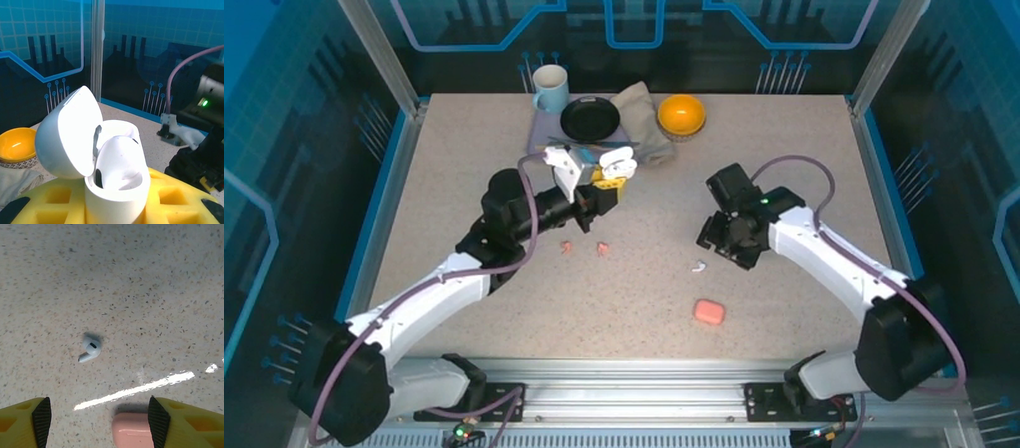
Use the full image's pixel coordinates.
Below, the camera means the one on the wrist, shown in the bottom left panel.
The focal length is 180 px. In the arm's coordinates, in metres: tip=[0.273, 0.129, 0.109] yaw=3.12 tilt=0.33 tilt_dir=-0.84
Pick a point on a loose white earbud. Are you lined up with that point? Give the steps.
Loose white earbud: at (90, 349)
Spot straight below the gripper: (120, 351)
Offset right in the image ≈ -0.029 m
Offset up in the image ≈ 0.002 m
Image right, in the arm's axes = (cos(yaw), sin(yaw)) = (cos(3.12), sin(3.12)) = (-1.000, 0.022)
Image up, in the arm's axes = (-sin(yaw), cos(yaw)) = (-0.022, -1.000)
Move = offset right * image right + offset up * image up = -0.029 * (-1.000, 0.022) + 0.002 * (-0.022, -1.000) = (0.029, -0.003) m
New position = tip + move = (0.273, 0.129) + (0.029, -0.003) = (0.302, 0.126) m
Length of the move = sqrt(0.029^2 + (-0.003)^2) = 0.029 m
Lined up (within 0.02 m)? 0.029 >= 0.02, so no
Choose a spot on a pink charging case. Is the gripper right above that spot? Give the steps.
Pink charging case: at (131, 433)
Spot straight below the gripper: (120, 351)
Offset right in the image ≈ 0.014 m
Offset up in the image ≈ -0.088 m
Image right, in the arm's axes = (cos(yaw), sin(yaw)) = (cos(3.12), sin(3.12)) = (-1.000, 0.022)
Image up, in the arm's axes = (-sin(yaw), cos(yaw)) = (-0.022, -1.000)
Move = offset right * image right + offset up * image up = 0.014 * (-1.000, 0.022) + (-0.088) * (-0.022, -1.000) = (-0.012, 0.088) m
New position = tip + move = (0.273, 0.129) + (-0.012, 0.088) = (0.261, 0.217) m
Length of the move = sqrt((-0.012)^2 + 0.088^2) = 0.089 m
Lined up (within 0.02 m)? 0.089 >= 0.02, so no
